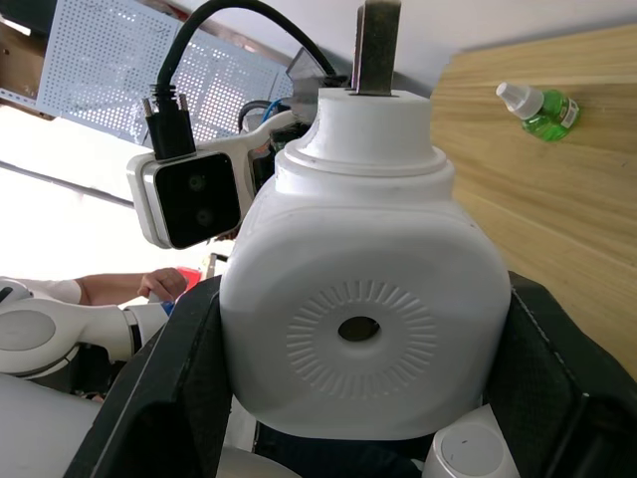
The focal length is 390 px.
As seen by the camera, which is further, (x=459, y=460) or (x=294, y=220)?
(x=459, y=460)

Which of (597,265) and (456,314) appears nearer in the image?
(456,314)

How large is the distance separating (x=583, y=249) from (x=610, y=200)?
1.80 inches

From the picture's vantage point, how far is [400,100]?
0.222ft

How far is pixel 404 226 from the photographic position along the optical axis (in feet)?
0.221

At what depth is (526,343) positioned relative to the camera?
7.0 centimetres

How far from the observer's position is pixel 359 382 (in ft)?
0.269

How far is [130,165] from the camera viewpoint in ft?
0.625

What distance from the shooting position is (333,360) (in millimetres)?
80

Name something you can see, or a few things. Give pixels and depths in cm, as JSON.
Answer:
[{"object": "round vent", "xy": [360, 326], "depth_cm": 7.9}]

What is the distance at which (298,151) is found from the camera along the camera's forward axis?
0.254 ft

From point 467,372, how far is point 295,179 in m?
0.052

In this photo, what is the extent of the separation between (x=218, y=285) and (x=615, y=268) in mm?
335

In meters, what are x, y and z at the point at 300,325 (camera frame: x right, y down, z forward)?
(-0.004, 0.016, 0.075)

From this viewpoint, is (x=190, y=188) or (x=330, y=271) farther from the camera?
(x=190, y=188)

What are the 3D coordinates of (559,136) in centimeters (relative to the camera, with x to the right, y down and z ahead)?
(24.4, -10.4, 39.2)

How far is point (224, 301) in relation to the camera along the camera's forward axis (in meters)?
0.074

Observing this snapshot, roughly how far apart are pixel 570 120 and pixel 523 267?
0.152 metres
